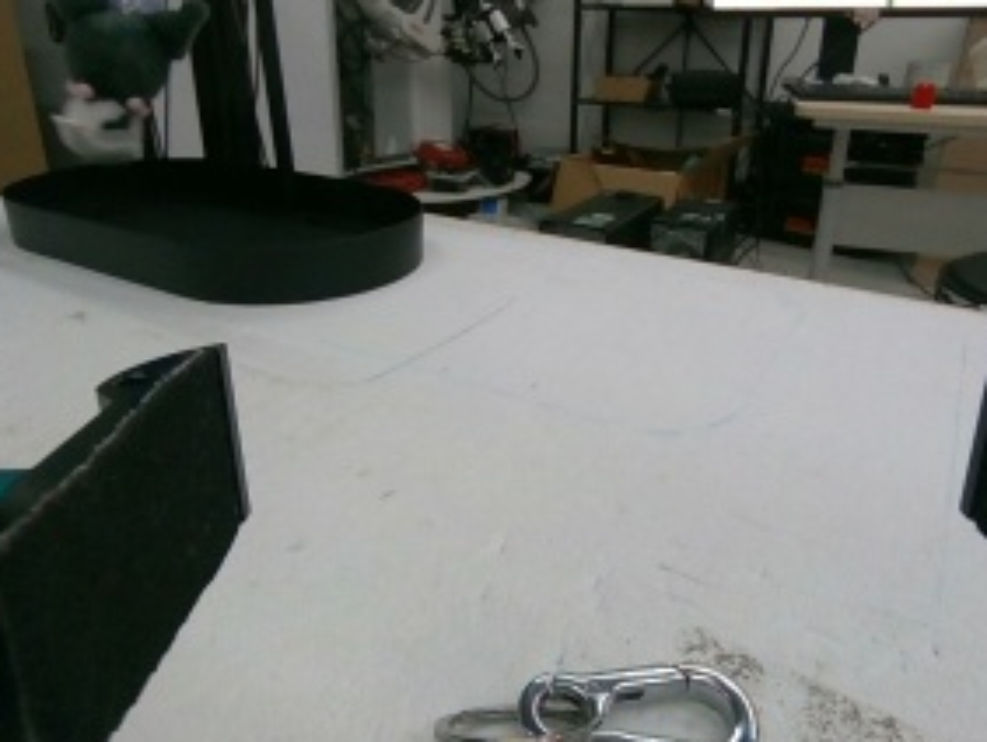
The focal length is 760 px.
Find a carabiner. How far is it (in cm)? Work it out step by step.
Pixel: (596, 691)
Edge pixels: (519, 714), (754, 714)
Apparent span = 754 - 519 = 235 px
Physical span ≈ 4.7 cm
Depth = focal length · physical span / apparent span = 760 · 4.7 / 235 = 15.2 cm
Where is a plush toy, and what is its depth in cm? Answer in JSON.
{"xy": [120, 33], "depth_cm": 48.3}
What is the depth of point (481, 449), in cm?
25.5
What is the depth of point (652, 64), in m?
3.25
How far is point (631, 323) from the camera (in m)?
0.36
